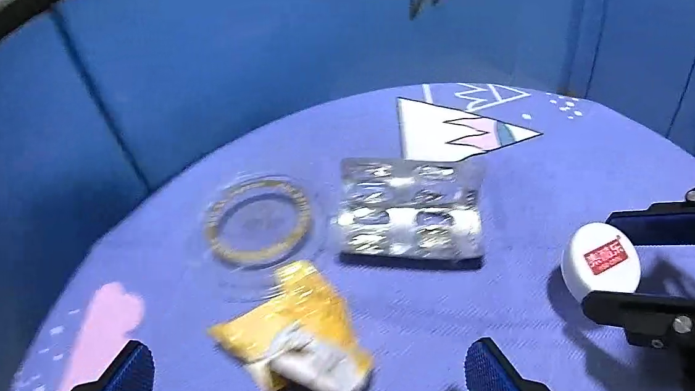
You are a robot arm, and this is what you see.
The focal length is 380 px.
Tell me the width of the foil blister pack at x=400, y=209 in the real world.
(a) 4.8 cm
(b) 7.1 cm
a
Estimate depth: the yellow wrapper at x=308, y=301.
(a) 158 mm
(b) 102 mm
a
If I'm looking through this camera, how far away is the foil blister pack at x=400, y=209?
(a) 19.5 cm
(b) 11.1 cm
a
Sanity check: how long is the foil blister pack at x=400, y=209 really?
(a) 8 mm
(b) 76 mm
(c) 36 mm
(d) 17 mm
b
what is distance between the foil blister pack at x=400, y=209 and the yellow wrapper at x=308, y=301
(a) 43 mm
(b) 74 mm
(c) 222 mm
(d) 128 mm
b
